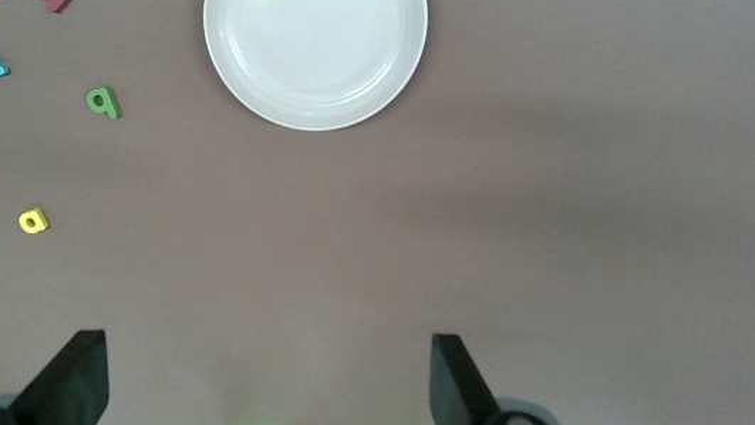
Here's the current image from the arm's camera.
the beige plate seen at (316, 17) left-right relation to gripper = right
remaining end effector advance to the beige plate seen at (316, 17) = 0.360 meters
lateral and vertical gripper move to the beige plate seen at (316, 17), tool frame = right: 0.019 meters, up: 0.137 meters
